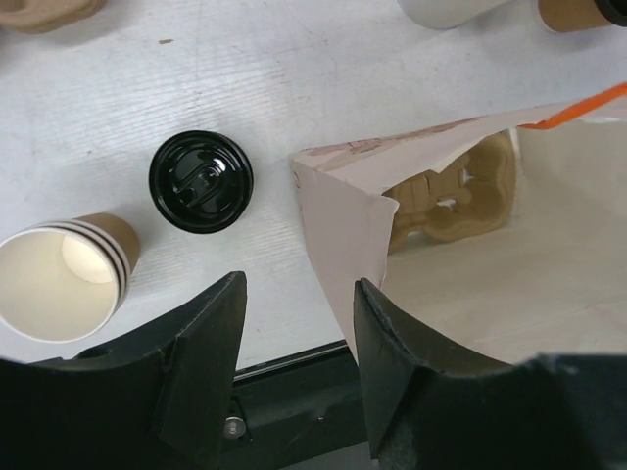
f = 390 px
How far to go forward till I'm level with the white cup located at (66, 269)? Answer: 115 mm
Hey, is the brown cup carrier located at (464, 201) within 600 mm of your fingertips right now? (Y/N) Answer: Y
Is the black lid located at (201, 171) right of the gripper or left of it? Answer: left
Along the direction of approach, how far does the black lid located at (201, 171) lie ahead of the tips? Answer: 183 mm
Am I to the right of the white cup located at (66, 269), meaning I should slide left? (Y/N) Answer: Y
